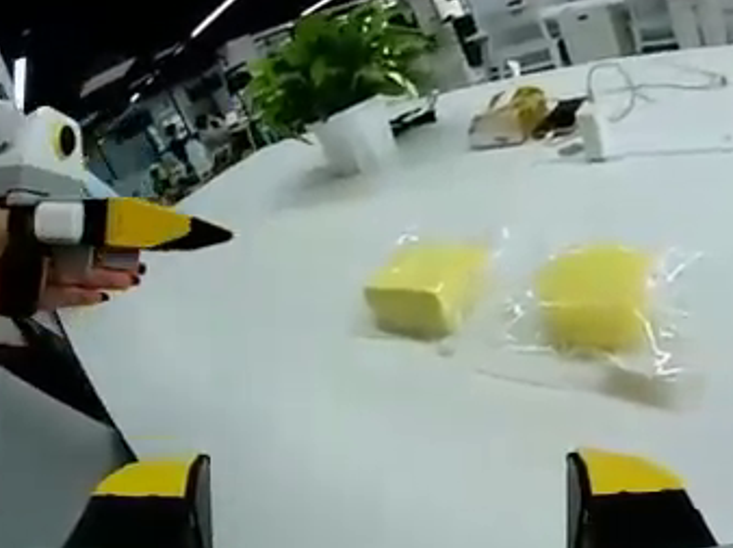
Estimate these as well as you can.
The yellow silicone block at (419,297) measures 94mm across.
The distance from the camera to the potted plant at (324,83) is 729mm.
